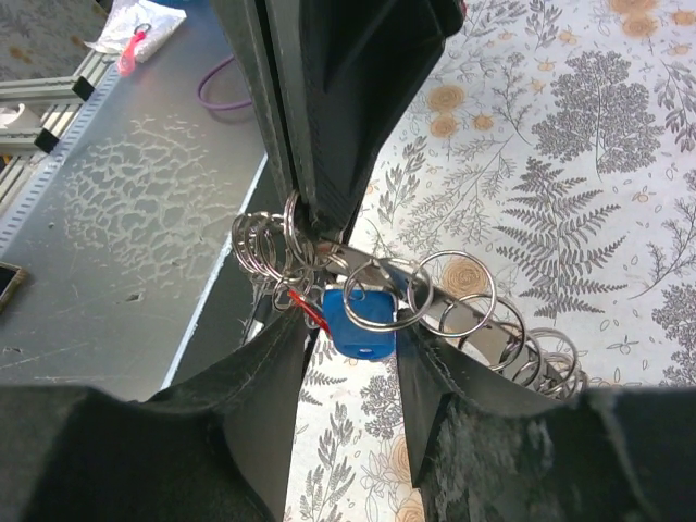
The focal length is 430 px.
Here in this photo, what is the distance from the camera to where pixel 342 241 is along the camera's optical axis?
12.1 cm

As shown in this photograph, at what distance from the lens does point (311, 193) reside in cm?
10.4

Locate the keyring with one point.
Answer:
(457, 299)

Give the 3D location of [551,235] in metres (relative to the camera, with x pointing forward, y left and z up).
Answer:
(0.355, -0.168, 0.026)

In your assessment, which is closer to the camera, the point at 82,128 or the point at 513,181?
the point at 513,181

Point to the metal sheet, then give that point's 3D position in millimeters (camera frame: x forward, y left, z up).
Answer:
(131, 219), at (511, 267, 57)

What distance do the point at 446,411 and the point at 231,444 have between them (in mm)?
35

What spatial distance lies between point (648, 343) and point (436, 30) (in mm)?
280

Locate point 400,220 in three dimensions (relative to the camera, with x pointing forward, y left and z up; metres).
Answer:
(0.404, -0.046, 0.043)

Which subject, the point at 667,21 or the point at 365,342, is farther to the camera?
the point at 667,21

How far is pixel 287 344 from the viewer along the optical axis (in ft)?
0.358

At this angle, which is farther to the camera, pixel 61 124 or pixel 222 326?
pixel 61 124

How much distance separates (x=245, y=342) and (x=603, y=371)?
292 millimetres

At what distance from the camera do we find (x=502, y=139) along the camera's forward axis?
412mm

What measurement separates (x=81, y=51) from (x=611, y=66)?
220.1 cm

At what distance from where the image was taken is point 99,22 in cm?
193.0

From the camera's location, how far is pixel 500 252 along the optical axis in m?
0.361

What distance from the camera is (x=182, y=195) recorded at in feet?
1.653

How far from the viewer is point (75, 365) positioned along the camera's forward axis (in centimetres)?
43.5
